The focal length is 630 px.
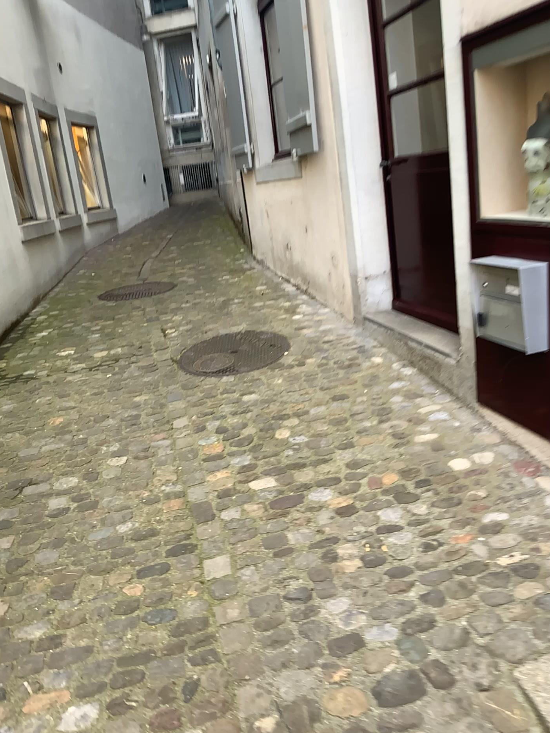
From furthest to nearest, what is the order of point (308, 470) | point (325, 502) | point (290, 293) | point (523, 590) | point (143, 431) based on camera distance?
point (290, 293)
point (143, 431)
point (308, 470)
point (325, 502)
point (523, 590)

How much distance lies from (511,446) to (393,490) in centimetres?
54

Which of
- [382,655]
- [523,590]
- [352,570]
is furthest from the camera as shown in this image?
[352,570]

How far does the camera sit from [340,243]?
4021mm

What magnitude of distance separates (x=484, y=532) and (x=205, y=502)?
1.03 m

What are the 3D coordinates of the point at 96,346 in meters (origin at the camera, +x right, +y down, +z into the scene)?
(-1.23, -0.14, 4.31)

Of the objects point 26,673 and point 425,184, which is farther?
point 425,184

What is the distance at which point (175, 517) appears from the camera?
238 cm

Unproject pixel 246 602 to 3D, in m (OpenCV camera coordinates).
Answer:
(-0.09, 0.72, 1.93)

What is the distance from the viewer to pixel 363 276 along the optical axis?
3918 millimetres

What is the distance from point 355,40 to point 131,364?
7.54 feet

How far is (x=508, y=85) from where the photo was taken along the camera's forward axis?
239 centimetres

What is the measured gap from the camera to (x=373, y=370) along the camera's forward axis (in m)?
3.34

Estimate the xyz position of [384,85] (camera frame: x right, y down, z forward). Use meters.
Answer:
(0.63, -1.62, 3.58)

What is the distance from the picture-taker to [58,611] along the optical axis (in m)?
2.00

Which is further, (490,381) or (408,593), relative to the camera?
(490,381)

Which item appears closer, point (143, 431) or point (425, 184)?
point (143, 431)

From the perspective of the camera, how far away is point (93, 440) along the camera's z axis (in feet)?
9.97

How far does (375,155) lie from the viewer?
3.70 m

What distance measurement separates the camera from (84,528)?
239cm

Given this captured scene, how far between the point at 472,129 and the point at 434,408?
1.20 metres

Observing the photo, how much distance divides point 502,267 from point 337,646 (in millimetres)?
1440

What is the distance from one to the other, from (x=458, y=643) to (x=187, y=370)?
7.74 feet
